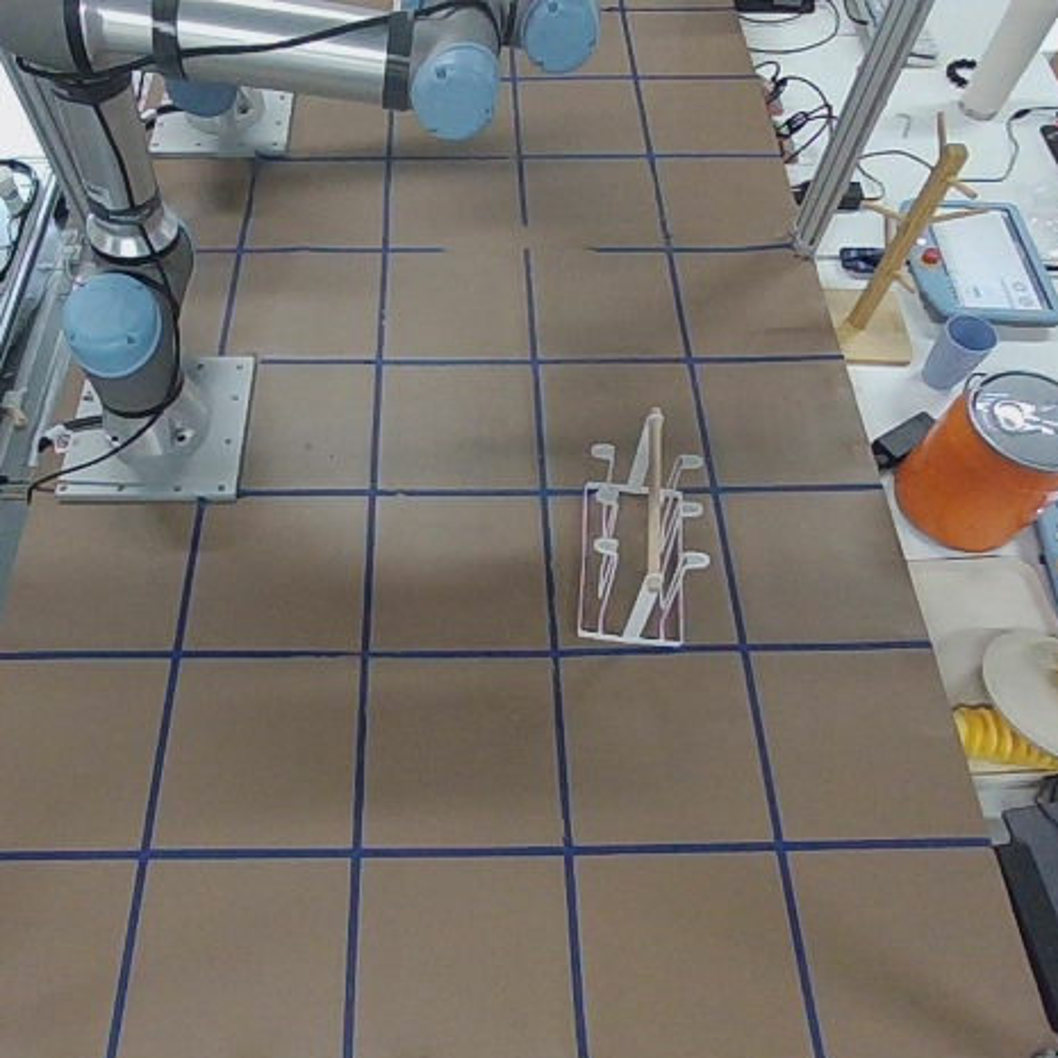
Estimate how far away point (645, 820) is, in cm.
95.8
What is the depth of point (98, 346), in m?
1.016
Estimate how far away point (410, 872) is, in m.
0.932
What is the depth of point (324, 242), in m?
1.427
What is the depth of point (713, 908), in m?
0.912
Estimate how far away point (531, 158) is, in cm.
153.3
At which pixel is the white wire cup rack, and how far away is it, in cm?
(633, 563), 111.8 cm
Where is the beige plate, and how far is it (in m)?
(1027, 679), 1.086 m
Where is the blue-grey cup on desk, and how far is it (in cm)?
(965, 342), 130.1 cm
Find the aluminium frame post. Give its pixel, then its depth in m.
(888, 55), 1.120 m
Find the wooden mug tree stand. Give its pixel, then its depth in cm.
(877, 328), 140.6 cm
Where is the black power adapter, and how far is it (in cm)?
(888, 449), 125.4 cm
